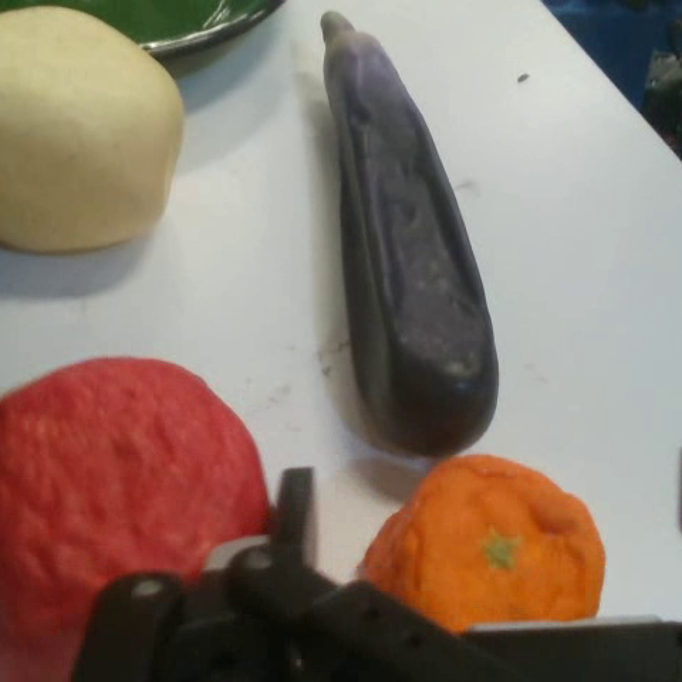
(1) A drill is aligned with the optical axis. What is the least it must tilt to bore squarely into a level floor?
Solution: 39 degrees
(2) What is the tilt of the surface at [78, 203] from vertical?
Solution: 7 degrees
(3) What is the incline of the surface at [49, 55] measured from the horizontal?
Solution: 5 degrees
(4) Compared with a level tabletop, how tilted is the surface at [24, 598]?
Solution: 47 degrees
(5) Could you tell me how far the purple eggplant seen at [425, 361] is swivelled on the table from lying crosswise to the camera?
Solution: 85 degrees
